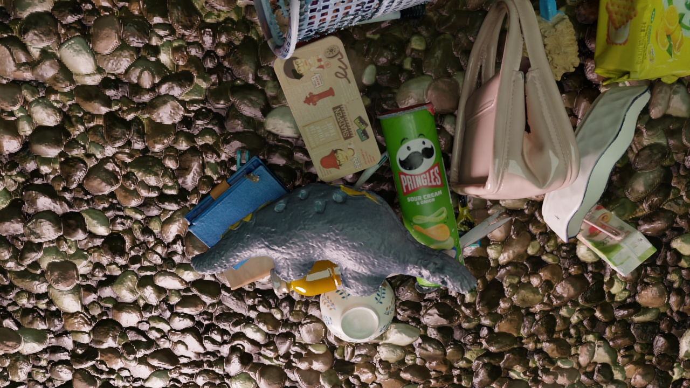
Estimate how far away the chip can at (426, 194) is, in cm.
64.5
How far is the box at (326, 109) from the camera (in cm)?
62.3
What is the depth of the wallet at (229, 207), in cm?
66.7
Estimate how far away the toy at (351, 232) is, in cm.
61.5
